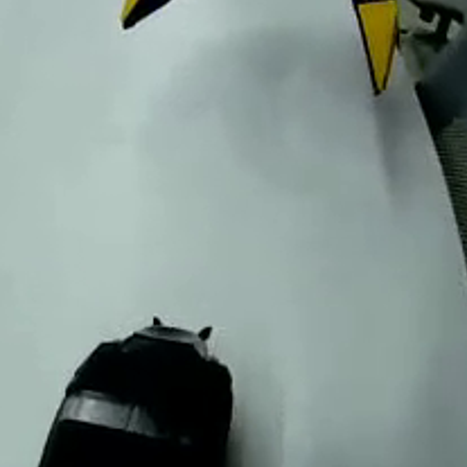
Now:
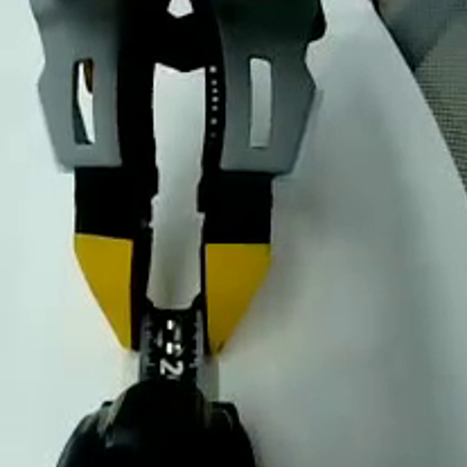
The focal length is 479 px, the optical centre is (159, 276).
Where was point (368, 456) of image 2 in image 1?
[333, 459]
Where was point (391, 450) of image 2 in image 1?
[355, 457]
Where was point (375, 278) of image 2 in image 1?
[366, 310]
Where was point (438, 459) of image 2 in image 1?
out of view
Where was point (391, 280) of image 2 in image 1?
[380, 314]
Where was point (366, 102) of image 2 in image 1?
[388, 161]
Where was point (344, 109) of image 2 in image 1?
[367, 164]
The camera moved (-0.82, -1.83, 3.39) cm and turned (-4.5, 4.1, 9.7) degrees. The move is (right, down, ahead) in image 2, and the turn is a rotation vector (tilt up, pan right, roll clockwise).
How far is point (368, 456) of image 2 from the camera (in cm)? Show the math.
Match in image 1: (333, 459)
Lens distortion: too large to triangulate
Estimated depth ≈ 16.2 cm
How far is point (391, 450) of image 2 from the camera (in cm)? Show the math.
Match in image 1: (355, 457)
Lens distortion: too large to triangulate
Estimated depth ≈ 16.2 cm
